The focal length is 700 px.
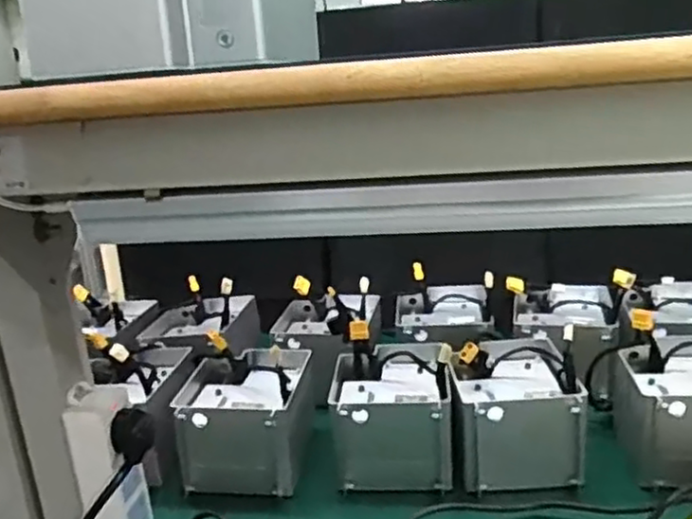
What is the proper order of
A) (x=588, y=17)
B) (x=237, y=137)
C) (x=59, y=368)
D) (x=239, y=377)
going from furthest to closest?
1. (x=588, y=17)
2. (x=239, y=377)
3. (x=59, y=368)
4. (x=237, y=137)

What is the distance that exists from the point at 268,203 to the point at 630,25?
896 mm

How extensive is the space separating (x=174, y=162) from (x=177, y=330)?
603 millimetres

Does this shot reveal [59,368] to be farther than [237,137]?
Yes

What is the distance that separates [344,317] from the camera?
2.827ft

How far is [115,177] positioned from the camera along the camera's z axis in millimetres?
412

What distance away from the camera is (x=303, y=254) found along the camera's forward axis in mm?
1070

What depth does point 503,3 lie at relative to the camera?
1161 mm

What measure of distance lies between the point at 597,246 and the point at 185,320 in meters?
0.639

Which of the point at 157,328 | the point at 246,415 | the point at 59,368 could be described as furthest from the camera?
the point at 157,328

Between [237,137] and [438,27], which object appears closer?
[237,137]

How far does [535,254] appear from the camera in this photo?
3.568 ft

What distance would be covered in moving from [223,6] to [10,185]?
0.509 feet

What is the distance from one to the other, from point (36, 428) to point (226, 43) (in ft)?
1.218

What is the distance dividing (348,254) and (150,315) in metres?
0.313

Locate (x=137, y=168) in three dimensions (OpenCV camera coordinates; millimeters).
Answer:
(-124, -55, 417)

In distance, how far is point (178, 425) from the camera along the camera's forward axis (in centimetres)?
73.0

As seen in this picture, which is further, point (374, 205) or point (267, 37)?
point (374, 205)

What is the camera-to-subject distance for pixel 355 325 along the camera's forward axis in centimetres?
81.9

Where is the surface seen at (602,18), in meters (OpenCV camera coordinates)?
(0.404, -0.380, 1.099)

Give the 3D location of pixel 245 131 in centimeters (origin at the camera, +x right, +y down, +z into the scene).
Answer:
(-6.1, -7.8, 42.5)

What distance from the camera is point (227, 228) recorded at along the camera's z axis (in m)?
0.435

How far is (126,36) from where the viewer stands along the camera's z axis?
0.519 metres
